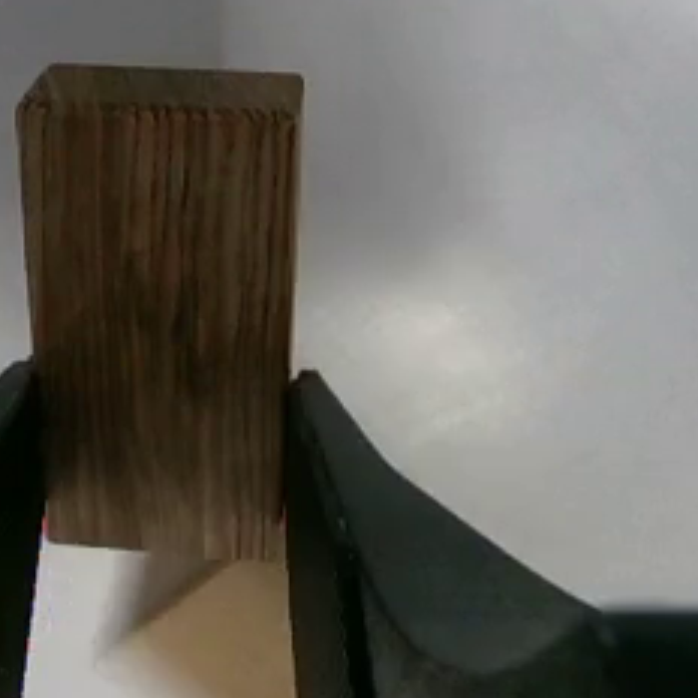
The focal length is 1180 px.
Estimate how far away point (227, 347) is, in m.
0.13
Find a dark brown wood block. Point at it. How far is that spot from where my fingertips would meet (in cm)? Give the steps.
Where the fingertips would meet: pixel (165, 394), depth ≈ 14.9 cm
Dark brown wood block: pixel (160, 172), depth ≈ 12.2 cm
Ahead = object depth − fingertip depth = 12.2 − 14.9 = -2.7 cm
Right of the fingertips ≈ 0.1 cm
Down from the fingertips ≈ -2.6 cm
Straight-line distance = √(ahead² + right² + down²) = √((-2.7)² + 0.1² + (-2.6)²) = 3.7 cm
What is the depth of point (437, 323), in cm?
18.2
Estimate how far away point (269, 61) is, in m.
0.17
